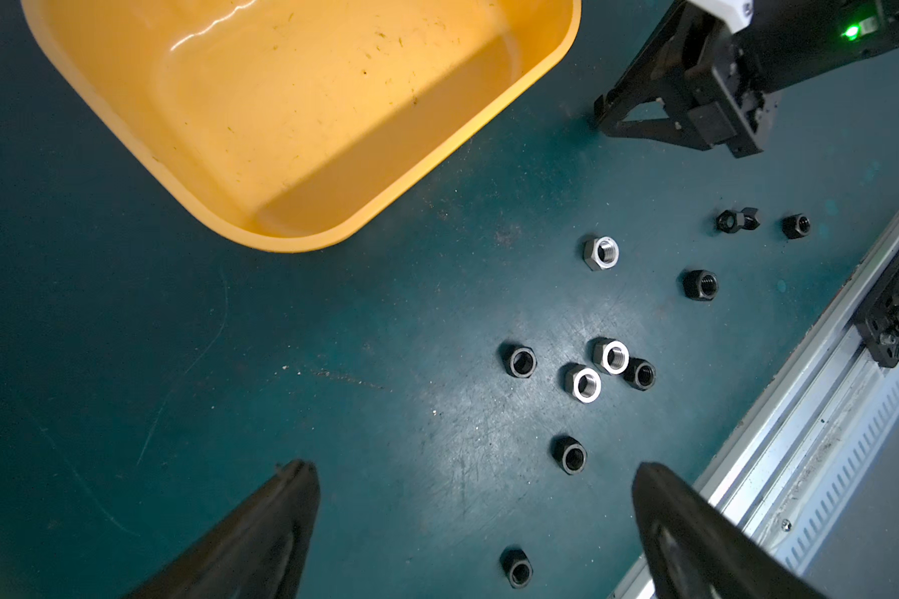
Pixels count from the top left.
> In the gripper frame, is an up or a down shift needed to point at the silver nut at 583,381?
Down.
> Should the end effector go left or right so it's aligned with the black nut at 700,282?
Right.
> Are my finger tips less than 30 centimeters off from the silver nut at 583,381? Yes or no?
Yes.
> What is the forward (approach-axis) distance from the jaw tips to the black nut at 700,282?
Around 194 millimeters.
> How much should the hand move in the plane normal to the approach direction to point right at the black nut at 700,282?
Right 189 millimeters, then down 35 millimeters.
